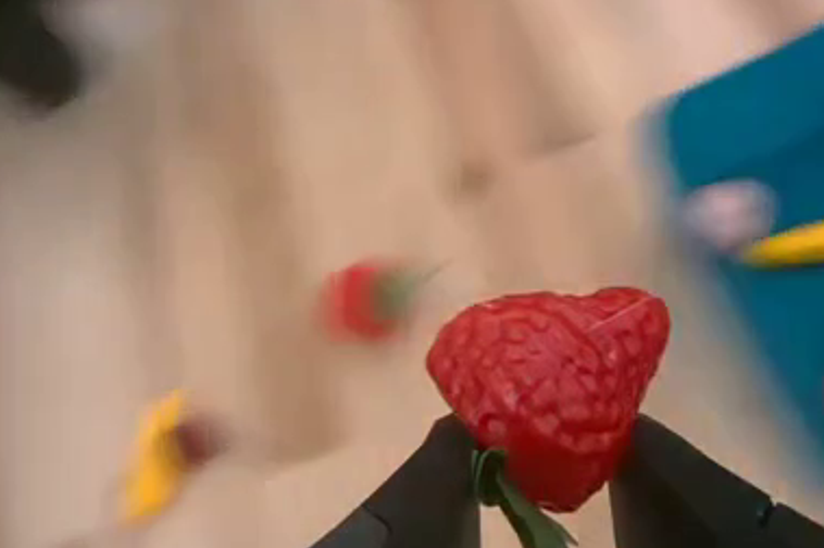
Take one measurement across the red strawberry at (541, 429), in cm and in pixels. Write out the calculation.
True size ≈ 2.7 cm
Edge pixels: (439, 392), (621, 458)
Size in pixels = √((621 − 439)² + (458 − 392)²) = 194 px
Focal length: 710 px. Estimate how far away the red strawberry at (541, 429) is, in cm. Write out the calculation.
Distance from the camera = focal length × true size / size in pixels = 710 × 2.7 / 194 = 9.9 cm
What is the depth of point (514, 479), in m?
0.094
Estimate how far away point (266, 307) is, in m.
0.384
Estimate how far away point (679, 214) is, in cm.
33.1
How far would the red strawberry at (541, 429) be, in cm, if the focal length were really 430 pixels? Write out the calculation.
Distance from the camera = focal length × true size / size in pixels = 430 × 2.7 / 194 = 6.0 cm
